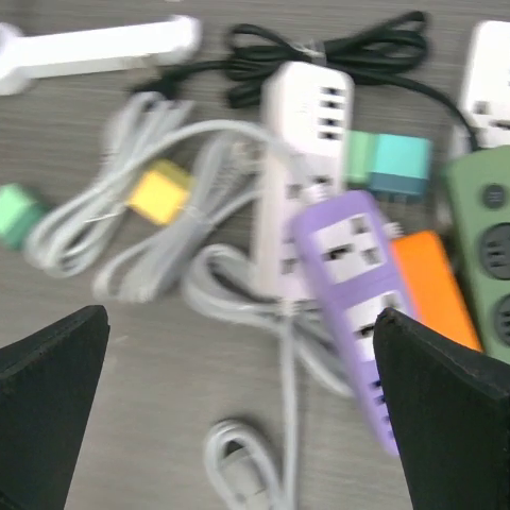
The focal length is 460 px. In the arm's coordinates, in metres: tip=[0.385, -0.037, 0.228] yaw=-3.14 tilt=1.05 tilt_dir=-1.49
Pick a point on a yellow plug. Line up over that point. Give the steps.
Yellow plug: pixel (159, 196)
Spot straight below the gripper: (274, 329)
Error right in the picture: about -0.089 m
Error up in the picture: about 0.104 m
Picture right, in the arm's axes = (cos(yaw), sin(yaw)) = (cos(-3.14), sin(-3.14)) = (-1.000, -0.002)
Picture up, in the arm's axes = (-sin(yaw), cos(yaw)) = (0.002, -1.000)
Move = error right * picture right + error up * picture up = -0.089 * (-1.000, -0.002) + 0.104 * (0.002, -1.000) = (0.089, -0.104) m
New position = tip + move = (0.385, -0.037) + (0.089, -0.104) = (0.474, -0.141) m
Length of the move = sqrt(0.089^2 + (-0.104)^2) = 0.137 m
Lined up already (within 0.02 m)? 0.137 >= 0.02, so no
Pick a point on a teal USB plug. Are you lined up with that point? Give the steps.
Teal USB plug: pixel (400, 169)
Spot straight below the gripper: (274, 329)
Error right in the picture: about 0.093 m
Error up in the picture: about 0.116 m
Picture right, in the arm's axes = (cos(yaw), sin(yaw)) = (cos(-3.14), sin(-3.14)) = (-1.000, -0.002)
Picture up, in the arm's axes = (-sin(yaw), cos(yaw)) = (0.002, -1.000)
Move = error right * picture right + error up * picture up = 0.093 * (-1.000, -0.002) + 0.116 * (0.002, -1.000) = (-0.093, -0.116) m
New position = tip + move = (0.385, -0.037) + (-0.093, -0.116) = (0.292, -0.153) m
Length of the move = sqrt((-0.093)^2 + (-0.116)^2) = 0.149 m
Lined up (within 0.02 m)? 0.149 >= 0.02, so no
